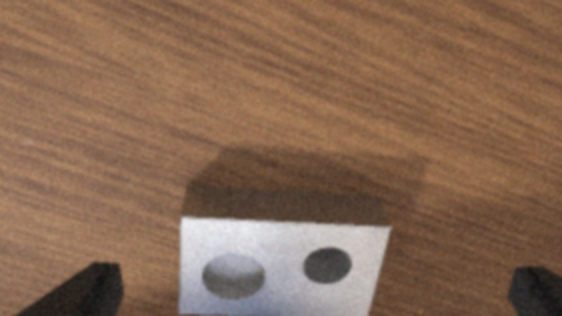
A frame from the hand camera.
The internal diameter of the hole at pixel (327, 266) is 0.016 meters.
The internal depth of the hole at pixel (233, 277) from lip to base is 0.007 meters.
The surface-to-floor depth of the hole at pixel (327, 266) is 0.012 meters.
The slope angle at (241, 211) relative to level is 88 degrees.
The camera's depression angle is 58 degrees.
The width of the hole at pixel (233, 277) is 0.021 meters.
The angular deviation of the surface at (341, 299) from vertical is 90 degrees.
